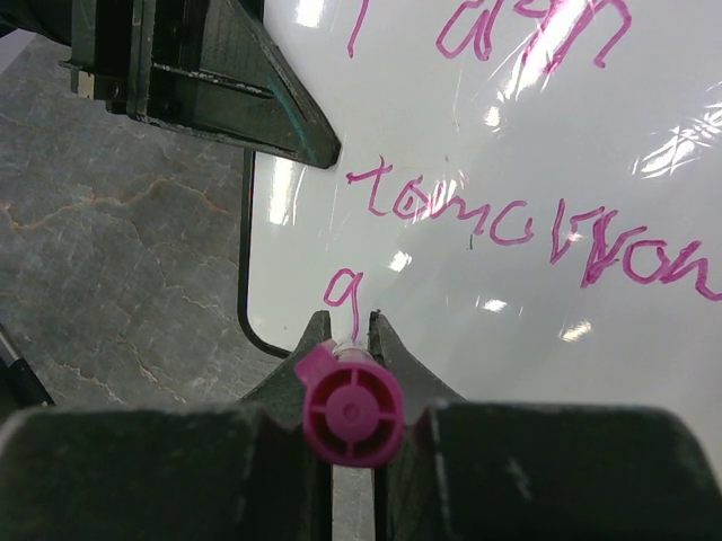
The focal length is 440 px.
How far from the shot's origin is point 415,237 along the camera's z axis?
19.0cm

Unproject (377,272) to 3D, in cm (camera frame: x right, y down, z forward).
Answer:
(0.8, 0.0, 20.2)

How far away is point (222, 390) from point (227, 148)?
7.15 inches

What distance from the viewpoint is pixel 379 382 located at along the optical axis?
65 millimetres

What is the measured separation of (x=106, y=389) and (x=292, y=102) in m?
0.24

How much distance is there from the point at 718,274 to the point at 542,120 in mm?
83

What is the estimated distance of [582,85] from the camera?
152 mm

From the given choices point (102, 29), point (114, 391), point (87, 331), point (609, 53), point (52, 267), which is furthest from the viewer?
point (52, 267)

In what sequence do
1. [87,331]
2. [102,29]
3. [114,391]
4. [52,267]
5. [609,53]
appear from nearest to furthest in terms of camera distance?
[609,53] → [102,29] → [114,391] → [87,331] → [52,267]

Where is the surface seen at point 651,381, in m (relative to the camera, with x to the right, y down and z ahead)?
(0.113, 0.043, 0.168)

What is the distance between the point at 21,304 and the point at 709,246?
44.3 centimetres

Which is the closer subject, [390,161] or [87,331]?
[390,161]

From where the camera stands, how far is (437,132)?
0.572ft

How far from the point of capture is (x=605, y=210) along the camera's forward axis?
0.529 feet

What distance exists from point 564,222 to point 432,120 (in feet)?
0.21

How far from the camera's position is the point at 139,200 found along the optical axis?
349 millimetres

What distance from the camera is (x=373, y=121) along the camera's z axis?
0.594ft

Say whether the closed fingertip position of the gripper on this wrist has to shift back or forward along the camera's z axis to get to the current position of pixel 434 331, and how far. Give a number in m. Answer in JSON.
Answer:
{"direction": "forward", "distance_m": 0.053}

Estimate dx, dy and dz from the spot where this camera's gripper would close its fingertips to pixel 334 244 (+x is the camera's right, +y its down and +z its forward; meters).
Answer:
(-0.009, -0.031, 0.055)

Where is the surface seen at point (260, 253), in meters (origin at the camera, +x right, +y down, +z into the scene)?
(-0.049, -0.009, 0.220)

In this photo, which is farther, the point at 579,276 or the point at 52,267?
the point at 52,267

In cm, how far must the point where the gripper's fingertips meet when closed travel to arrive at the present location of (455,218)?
6.7

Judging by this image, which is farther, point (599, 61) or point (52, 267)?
point (52, 267)

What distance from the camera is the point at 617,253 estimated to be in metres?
0.16

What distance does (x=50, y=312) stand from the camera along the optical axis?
0.34m

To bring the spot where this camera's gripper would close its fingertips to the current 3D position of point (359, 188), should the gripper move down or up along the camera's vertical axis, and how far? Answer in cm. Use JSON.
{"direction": "up", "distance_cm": 5.4}

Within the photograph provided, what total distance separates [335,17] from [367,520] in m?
0.24
